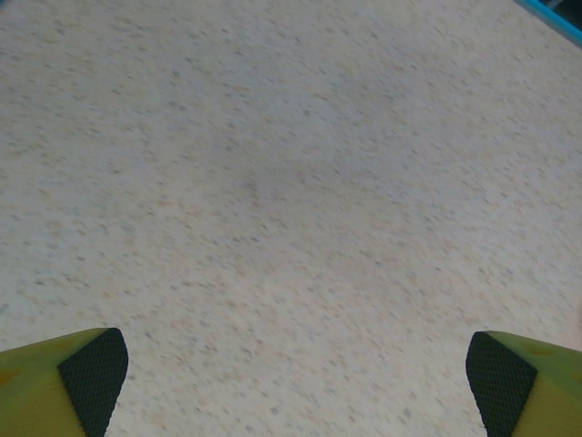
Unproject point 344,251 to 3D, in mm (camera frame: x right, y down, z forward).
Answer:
(40, 25, 264)

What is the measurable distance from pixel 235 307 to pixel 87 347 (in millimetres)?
163

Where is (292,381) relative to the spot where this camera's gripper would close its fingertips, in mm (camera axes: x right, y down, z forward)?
(0, 75, 143)

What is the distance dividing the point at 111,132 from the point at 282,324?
17.9cm

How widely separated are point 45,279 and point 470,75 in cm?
38.1

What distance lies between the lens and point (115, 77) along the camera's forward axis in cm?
25.5

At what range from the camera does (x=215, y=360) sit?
228 millimetres

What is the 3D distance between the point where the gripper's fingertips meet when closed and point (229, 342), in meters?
0.154

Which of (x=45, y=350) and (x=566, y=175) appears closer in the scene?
(x=45, y=350)

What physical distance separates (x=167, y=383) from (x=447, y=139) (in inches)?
11.31

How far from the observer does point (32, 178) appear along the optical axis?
229 millimetres

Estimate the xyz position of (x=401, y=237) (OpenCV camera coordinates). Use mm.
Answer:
(86, 15, 277)

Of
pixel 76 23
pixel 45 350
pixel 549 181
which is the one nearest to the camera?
pixel 45 350

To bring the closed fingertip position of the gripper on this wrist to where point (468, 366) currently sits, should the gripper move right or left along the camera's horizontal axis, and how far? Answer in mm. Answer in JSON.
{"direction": "right", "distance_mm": 46}

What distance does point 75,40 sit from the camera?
25.5 centimetres

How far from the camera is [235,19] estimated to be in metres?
0.288

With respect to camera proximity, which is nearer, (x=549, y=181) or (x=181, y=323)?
(x=181, y=323)

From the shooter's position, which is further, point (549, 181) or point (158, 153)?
point (549, 181)

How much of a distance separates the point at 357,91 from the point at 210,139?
0.131 meters

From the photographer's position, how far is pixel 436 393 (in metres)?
0.255

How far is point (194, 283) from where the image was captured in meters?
0.236

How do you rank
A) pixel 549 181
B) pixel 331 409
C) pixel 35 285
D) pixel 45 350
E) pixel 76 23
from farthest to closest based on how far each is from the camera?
1. pixel 549 181
2. pixel 76 23
3. pixel 331 409
4. pixel 35 285
5. pixel 45 350

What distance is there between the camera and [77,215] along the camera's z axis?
0.755 ft

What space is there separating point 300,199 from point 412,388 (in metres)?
0.158

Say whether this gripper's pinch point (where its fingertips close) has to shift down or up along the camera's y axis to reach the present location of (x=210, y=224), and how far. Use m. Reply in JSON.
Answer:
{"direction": "up", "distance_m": 0.030}

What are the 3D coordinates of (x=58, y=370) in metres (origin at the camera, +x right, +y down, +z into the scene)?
(-0.046, 0.030, 0.069)

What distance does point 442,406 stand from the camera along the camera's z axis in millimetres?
253
